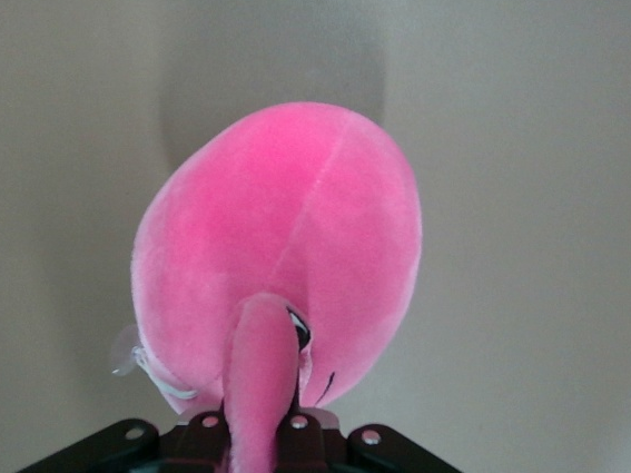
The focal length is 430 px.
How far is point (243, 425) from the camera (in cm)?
12.0
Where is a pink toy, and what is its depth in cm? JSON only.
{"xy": [283, 233], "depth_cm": 17.2}
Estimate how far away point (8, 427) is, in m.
0.449
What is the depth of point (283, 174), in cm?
17.7
